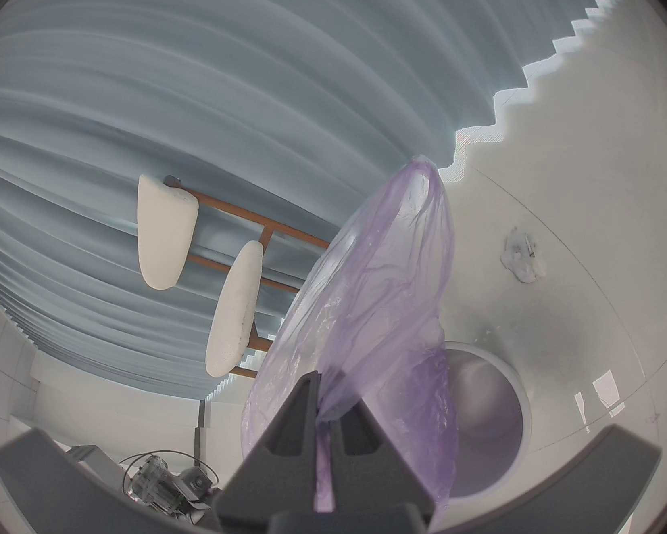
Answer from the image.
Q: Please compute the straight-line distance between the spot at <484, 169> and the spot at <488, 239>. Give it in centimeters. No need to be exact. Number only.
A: 23
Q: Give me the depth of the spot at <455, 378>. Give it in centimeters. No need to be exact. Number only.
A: 42
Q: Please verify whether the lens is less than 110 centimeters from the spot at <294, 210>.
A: yep
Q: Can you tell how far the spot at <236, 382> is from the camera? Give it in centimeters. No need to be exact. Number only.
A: 154
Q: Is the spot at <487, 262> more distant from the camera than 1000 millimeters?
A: nope
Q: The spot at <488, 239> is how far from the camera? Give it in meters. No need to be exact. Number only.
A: 0.46
